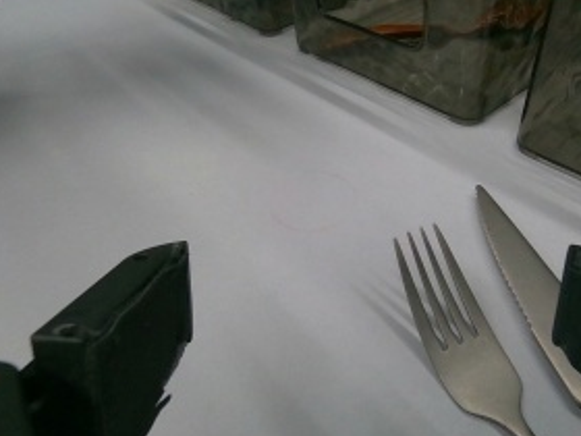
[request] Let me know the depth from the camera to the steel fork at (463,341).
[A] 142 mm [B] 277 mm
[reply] A
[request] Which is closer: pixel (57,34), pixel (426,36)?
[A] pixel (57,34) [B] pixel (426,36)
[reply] B
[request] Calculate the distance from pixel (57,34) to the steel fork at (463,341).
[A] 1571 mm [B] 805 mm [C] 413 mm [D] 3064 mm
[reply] C
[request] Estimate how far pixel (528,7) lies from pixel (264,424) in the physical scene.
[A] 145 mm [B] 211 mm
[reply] B
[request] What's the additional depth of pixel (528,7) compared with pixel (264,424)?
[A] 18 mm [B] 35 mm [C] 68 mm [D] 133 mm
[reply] C
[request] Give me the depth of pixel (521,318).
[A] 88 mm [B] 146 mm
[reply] B
